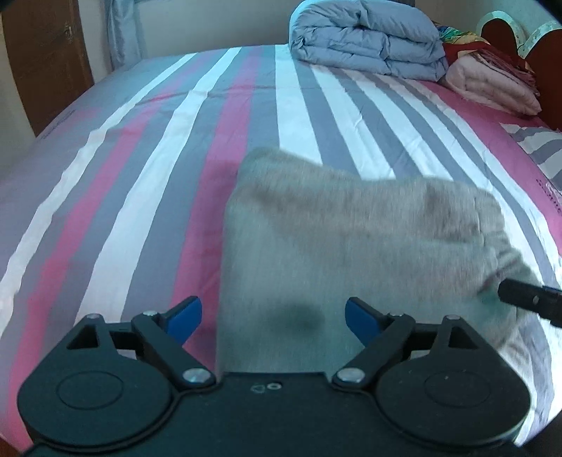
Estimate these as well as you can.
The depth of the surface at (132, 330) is 8.5 cm.
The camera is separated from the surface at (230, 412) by 4.7 cm.
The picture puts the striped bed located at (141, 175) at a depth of 32.1 cm.
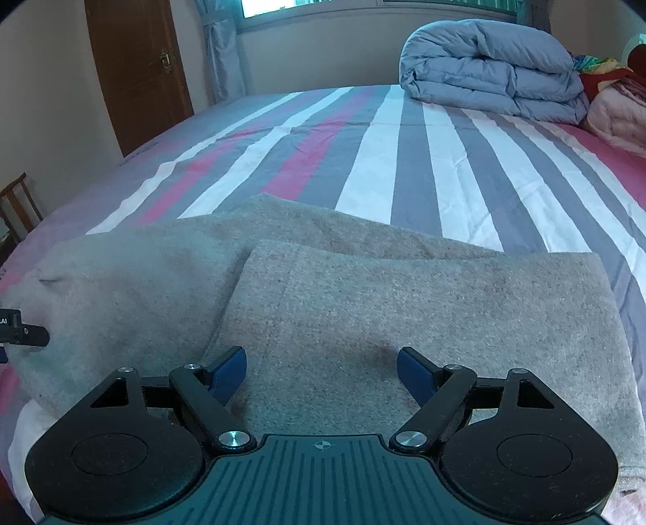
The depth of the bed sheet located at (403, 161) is 35.1 cm.
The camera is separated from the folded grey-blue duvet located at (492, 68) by 51.9 cm.
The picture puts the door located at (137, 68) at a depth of 134.2 cm.
